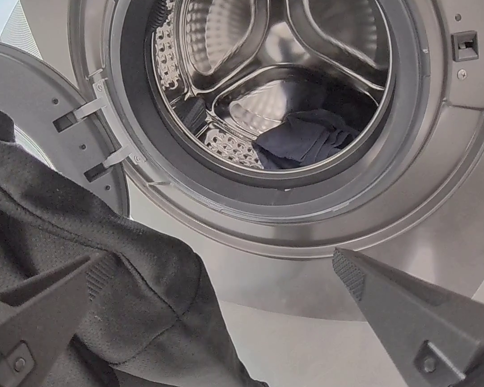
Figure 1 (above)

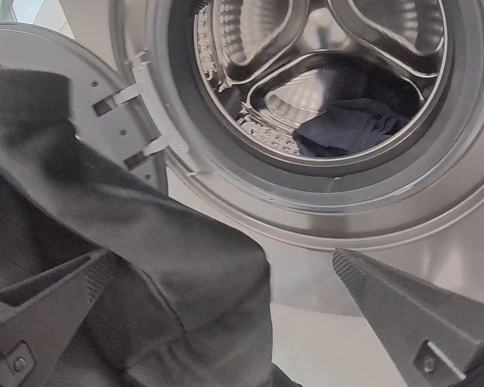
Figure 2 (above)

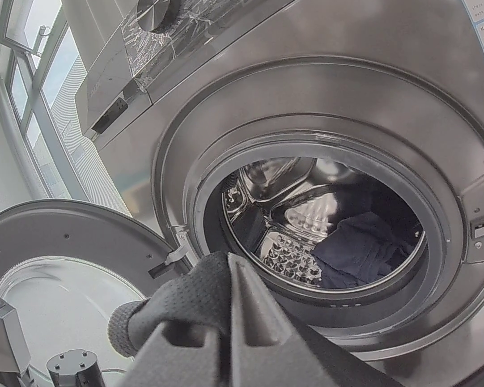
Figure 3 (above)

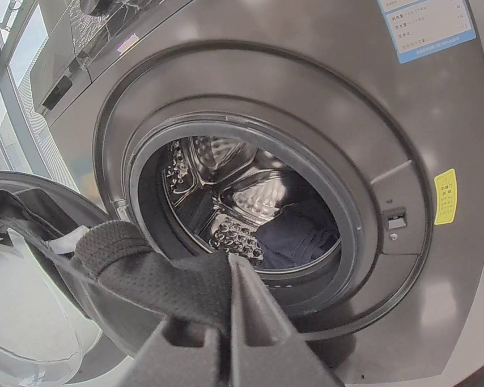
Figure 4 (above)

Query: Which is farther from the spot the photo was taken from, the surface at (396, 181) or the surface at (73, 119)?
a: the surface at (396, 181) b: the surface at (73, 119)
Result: b: the surface at (73, 119)
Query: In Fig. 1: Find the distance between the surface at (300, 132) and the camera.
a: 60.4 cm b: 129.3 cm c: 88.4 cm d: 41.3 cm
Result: d: 41.3 cm
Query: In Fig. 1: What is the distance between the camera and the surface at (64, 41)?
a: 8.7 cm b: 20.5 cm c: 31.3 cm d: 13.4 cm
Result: b: 20.5 cm
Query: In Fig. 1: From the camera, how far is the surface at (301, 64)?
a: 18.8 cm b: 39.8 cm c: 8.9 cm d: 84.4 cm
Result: b: 39.8 cm
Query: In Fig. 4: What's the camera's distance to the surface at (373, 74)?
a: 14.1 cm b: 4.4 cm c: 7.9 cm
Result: a: 14.1 cm
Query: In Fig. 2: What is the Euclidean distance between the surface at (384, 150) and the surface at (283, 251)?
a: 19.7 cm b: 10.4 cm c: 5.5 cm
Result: a: 19.7 cm
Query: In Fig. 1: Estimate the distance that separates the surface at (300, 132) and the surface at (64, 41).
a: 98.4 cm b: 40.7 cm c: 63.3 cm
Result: b: 40.7 cm
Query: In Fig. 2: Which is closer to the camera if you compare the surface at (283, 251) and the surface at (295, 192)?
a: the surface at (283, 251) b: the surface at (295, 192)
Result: b: the surface at (295, 192)
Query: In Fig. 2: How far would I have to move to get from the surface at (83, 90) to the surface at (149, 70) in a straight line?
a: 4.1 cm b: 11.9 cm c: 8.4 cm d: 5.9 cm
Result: c: 8.4 cm
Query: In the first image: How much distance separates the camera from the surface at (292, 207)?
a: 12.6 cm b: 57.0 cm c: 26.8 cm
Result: c: 26.8 cm
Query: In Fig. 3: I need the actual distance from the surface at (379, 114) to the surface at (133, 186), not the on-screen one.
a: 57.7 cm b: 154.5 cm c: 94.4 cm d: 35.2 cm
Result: d: 35.2 cm
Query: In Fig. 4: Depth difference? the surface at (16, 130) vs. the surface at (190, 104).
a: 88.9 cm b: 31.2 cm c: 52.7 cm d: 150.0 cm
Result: d: 150.0 cm
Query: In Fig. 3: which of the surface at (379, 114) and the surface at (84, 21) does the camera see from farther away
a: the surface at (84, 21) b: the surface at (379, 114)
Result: a: the surface at (84, 21)
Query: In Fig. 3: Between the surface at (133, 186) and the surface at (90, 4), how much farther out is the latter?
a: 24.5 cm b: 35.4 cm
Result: b: 35.4 cm
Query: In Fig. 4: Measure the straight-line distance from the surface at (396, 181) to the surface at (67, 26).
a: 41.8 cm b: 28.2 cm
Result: a: 41.8 cm
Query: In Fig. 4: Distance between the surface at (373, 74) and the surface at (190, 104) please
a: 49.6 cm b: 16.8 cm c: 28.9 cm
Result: b: 16.8 cm
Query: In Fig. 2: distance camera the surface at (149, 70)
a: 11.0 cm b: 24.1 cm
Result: b: 24.1 cm
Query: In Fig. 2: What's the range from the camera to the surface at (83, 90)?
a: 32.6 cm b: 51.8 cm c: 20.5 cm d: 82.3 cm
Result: c: 20.5 cm
